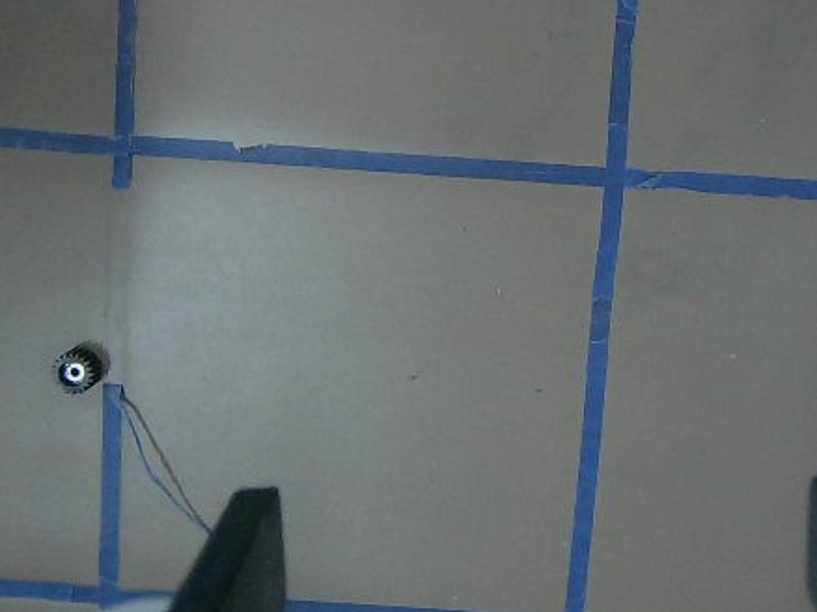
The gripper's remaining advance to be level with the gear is 272mm.
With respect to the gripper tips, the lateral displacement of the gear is 212mm left.
